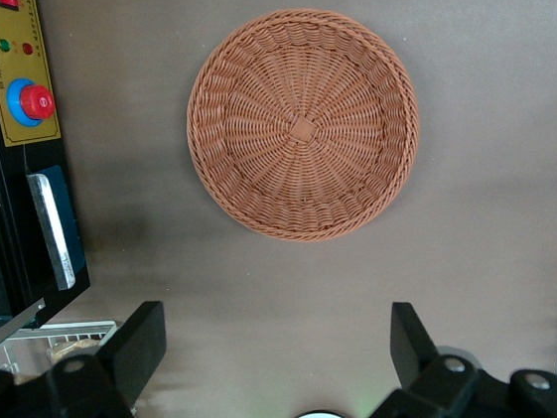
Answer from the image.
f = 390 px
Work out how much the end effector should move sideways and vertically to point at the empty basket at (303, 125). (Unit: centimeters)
0.6 right, 7.2 up
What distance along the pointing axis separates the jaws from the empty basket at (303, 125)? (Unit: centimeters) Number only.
37.8
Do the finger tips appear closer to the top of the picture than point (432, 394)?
yes
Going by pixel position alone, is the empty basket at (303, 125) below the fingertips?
no
